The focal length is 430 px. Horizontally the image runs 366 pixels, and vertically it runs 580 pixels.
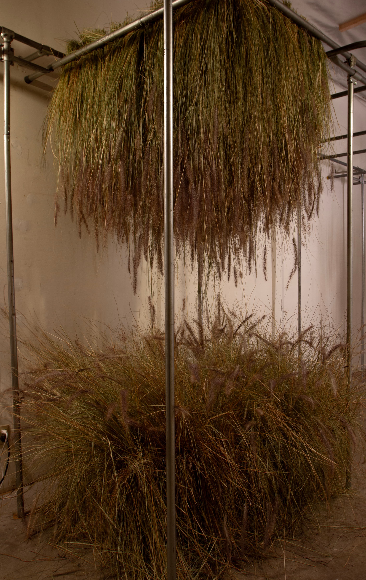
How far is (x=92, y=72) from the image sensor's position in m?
1.32

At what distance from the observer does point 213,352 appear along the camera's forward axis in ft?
4.87

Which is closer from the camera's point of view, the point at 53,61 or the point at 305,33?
the point at 305,33

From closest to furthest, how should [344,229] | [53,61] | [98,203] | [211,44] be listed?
[211,44]
[98,203]
[53,61]
[344,229]

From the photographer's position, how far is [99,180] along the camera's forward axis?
129 centimetres

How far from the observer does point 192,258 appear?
1361 mm

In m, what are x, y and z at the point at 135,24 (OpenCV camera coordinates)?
(-0.13, -0.73, 1.18)

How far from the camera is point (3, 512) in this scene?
4.65 ft

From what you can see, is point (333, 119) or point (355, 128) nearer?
point (333, 119)

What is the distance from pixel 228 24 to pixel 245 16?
5cm

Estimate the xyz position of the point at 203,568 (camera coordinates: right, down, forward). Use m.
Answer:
(0.05, 0.69, 1.06)

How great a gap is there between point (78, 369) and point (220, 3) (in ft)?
3.40

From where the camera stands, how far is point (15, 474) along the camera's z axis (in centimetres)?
145

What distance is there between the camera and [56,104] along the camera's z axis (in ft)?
4.61

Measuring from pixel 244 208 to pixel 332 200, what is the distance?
7.52 feet

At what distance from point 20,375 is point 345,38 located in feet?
9.69

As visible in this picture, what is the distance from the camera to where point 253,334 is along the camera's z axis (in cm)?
149

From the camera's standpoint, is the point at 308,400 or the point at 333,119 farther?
the point at 333,119

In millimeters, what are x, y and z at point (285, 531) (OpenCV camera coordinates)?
(285, 673, 1189)

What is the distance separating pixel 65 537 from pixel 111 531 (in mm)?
252

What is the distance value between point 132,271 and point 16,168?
2.08ft

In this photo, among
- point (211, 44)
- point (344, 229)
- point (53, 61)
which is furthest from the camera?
point (344, 229)

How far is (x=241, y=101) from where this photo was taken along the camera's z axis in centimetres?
111
